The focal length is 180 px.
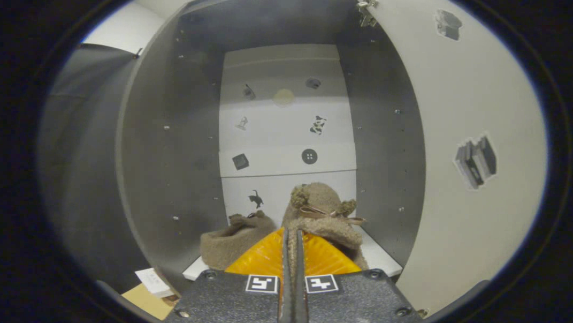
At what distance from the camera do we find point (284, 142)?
415 millimetres

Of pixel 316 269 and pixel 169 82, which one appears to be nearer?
pixel 316 269

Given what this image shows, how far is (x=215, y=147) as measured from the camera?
0.40m

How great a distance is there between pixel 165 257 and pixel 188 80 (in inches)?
13.84

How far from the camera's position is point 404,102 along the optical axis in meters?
0.18

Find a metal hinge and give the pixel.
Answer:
[363,9]

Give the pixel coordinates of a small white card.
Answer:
[152,281]

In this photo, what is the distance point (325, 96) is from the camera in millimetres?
416

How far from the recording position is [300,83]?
42.1 centimetres

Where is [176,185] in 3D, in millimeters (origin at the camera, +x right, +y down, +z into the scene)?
(-178, 43, 241)

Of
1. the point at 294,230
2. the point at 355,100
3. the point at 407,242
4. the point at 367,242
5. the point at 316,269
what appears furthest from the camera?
the point at 355,100

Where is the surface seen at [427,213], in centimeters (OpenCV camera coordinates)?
(14.5, 6.0, 12.9)

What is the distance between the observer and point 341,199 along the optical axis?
15.94 inches

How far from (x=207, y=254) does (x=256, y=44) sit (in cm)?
59.2

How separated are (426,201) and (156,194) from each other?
330mm

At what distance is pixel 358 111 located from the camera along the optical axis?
1.160 feet

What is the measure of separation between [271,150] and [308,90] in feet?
0.66

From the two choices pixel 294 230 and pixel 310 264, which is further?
pixel 294 230

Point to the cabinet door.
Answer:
(456,99)

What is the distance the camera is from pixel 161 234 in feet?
0.59

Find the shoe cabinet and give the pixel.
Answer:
[178, 142]
